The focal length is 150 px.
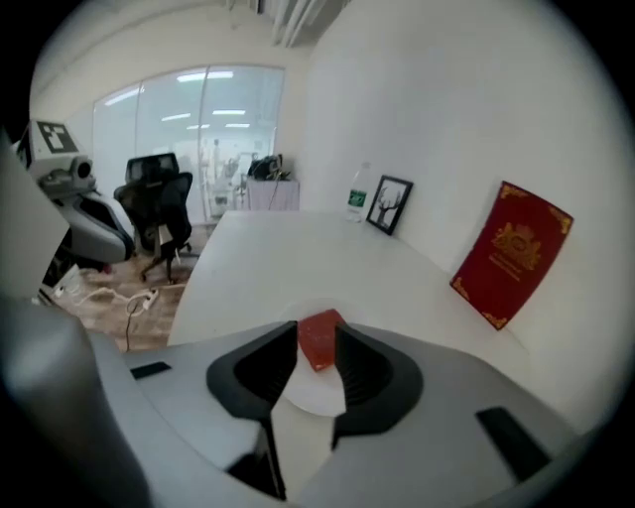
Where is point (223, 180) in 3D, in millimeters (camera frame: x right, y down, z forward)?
(-1464, -1097, 1977)

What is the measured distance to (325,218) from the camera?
578 mm

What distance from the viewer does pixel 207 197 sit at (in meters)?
2.010

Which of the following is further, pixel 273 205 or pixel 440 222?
pixel 273 205

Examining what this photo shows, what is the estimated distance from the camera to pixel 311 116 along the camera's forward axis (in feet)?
3.994

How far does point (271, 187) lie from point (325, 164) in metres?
0.876

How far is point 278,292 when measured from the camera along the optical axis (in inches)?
9.09

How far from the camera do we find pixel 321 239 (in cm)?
41.4

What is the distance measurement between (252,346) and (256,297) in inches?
6.53

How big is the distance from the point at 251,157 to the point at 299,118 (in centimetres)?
89.8

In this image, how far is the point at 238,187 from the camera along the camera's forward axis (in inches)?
83.67

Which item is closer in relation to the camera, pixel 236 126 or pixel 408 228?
pixel 408 228

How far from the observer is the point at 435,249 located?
1.248 ft

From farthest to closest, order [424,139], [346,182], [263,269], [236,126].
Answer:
[236,126] > [346,182] > [424,139] > [263,269]

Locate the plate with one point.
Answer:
[310,394]

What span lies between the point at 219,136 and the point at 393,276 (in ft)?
8.735

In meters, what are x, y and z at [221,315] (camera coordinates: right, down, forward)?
(-0.132, 0.089, 0.176)

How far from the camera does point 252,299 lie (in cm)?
21.0

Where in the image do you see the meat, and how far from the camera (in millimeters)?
(320, 340), 151 millimeters
